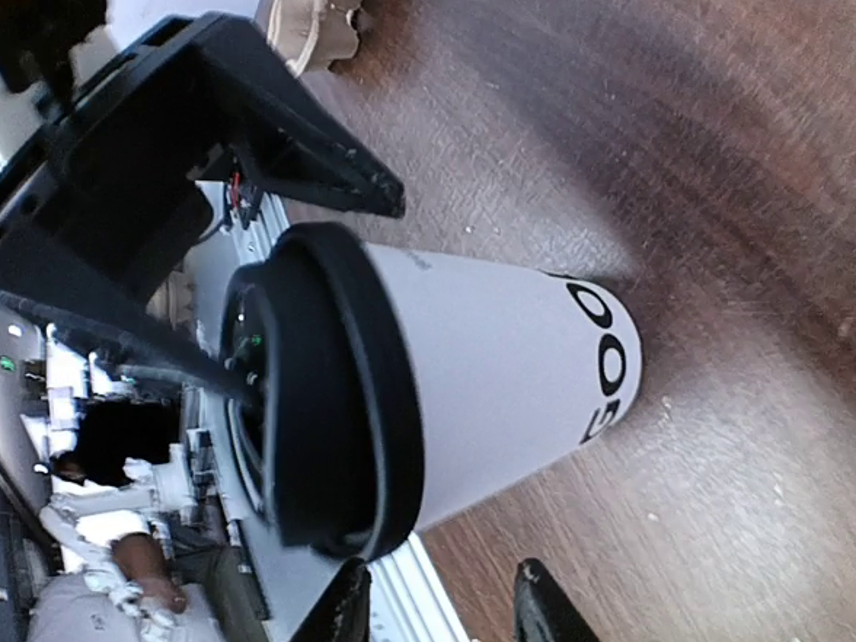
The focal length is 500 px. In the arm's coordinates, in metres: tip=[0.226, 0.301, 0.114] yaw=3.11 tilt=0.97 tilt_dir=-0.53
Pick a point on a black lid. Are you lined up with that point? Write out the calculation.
Black lid: at (331, 453)
Where the gripper would land if it went straight down: (672, 469)
Offset right in the picture ≈ -0.012 m
Offset up in the picture ≈ 0.030 m
Picture right, in the arm's axes = (cos(yaw), sin(yaw)) = (cos(3.11), sin(3.11)) = (-1.000, 0.032)
Picture up, in the arm's axes = (-sin(yaw), cos(yaw)) = (-0.032, -1.000)
Move = offset right × picture right + offset up × picture up = -0.012 × (-1.000, 0.032) + 0.030 × (-0.032, -1.000) = (0.011, -0.030) m
New position = tip + move = (0.226, 0.301) + (0.011, -0.030) = (0.237, 0.271) m
Length of the move = √(0.011² + (-0.030)²) = 0.032 m
Lined up (within 0.02 m)? 0.032 ≥ 0.02, so no
